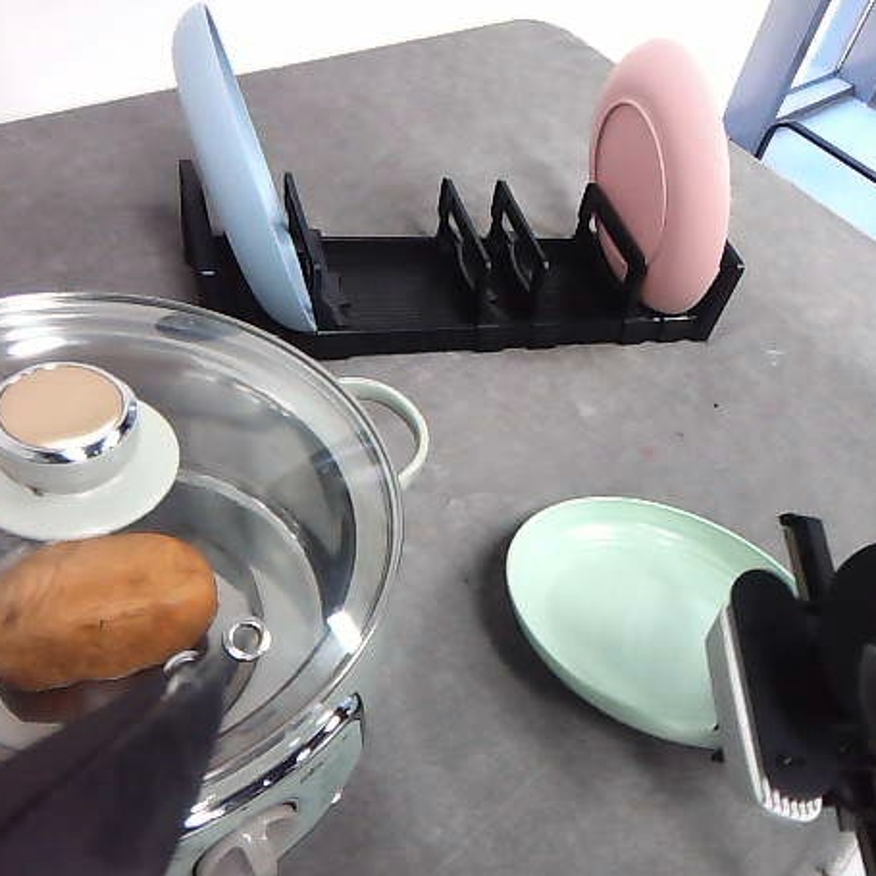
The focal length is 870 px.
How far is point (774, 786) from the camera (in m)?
0.314
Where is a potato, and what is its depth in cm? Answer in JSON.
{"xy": [103, 607], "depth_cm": 35.8}
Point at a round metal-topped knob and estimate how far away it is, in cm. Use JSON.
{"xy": [60, 422], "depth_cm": 29.6}
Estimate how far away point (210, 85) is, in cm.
47.5
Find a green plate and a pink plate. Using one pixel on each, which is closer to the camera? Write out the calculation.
Green plate: pixel (620, 582), depth ≈ 55.8 cm
Pink plate: pixel (659, 158), depth ≈ 62.3 cm
Compare the depths: 55.8 < 62.3
Answer: green plate
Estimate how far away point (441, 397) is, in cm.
62.8
